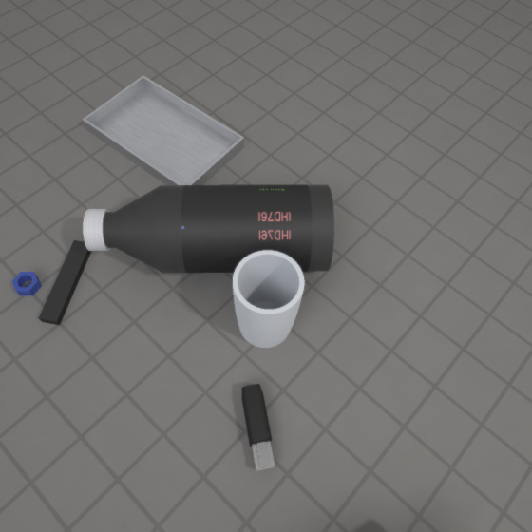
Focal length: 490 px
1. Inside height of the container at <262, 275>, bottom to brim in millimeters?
63
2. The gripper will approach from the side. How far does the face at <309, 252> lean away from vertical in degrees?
25
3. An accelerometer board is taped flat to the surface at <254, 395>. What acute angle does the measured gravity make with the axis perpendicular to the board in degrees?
3
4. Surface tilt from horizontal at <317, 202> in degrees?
0
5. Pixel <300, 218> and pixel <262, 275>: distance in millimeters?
46
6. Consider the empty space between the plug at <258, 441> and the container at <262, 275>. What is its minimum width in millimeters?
28
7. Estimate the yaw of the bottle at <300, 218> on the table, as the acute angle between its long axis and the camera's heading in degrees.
85
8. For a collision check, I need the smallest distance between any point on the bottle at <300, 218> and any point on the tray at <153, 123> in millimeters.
23
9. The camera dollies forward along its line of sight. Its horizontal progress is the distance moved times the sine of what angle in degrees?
29
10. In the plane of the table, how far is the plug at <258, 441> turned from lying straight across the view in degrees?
79
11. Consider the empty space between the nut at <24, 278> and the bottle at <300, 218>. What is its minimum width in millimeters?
45
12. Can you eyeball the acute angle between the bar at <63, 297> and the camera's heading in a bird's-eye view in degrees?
7
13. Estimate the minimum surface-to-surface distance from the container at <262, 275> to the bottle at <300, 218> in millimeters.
8
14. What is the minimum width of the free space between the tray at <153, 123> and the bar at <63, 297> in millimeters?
81
